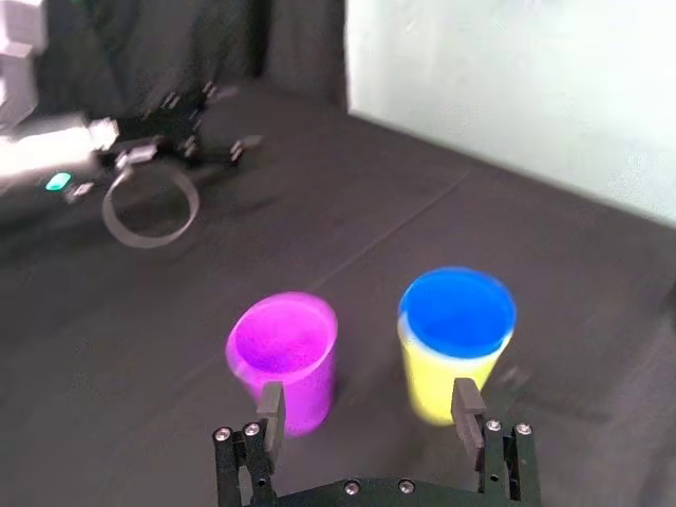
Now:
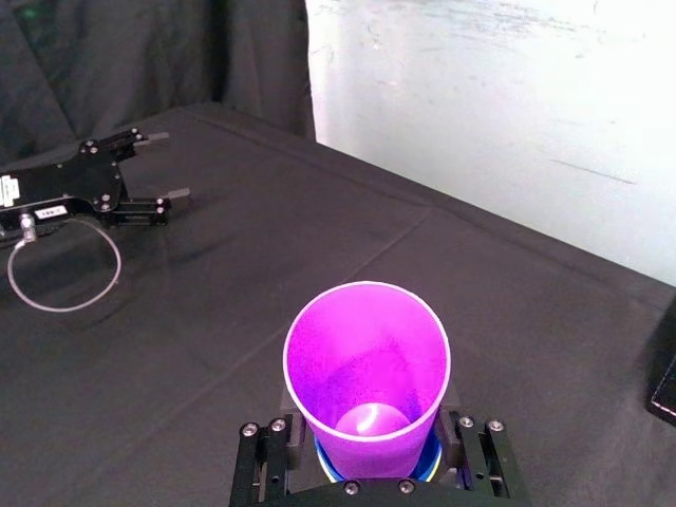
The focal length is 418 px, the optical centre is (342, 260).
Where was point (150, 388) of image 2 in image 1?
[231, 310]
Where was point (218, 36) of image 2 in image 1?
[260, 15]
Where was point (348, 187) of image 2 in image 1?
[391, 152]
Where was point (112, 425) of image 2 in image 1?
[201, 337]
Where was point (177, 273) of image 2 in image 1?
[242, 220]
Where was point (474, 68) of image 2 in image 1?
[507, 46]
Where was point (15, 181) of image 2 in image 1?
[115, 121]
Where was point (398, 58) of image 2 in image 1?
[432, 38]
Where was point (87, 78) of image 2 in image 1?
[140, 52]
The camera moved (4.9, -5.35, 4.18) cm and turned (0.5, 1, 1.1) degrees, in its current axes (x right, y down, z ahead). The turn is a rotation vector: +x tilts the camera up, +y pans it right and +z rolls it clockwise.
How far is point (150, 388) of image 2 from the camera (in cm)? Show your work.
In image 1: (231, 310)
Lens distortion: small
Corrected for the turn = (231, 310) rotated by (-0.5, -1, -1.1) degrees = (224, 316)
Shift in x = 224 − 150 = 74 px
Pixels from centre = 224 − 342 = -118 px
Depth = (focal length × move right − pixels from centre × move ahead) / shift = (418 × 4.9 − (-118) × 4.18) / 74 = (2048.2 − (-493.24)) / 74 = 2541.44 / 74 = 34.3 cm
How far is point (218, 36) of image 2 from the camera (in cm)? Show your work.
In image 1: (260, 15)
Lens distortion: small
Corrected for the turn = (260, 15) rotated by (-0.5, -1, -1.1) degrees = (248, 21)
Shift in x = 248 − 218 = 30 px
Pixels from centre = 248 − 342 = -94 px
Depth = (focal length × move right − pixels from centre × move ahead) / shift = (418 × 4.9 − (-94) × 4.18) / 30 = (2048.2 − (-392.92)) / 30 = 2441.12 / 30 = 81.4 cm
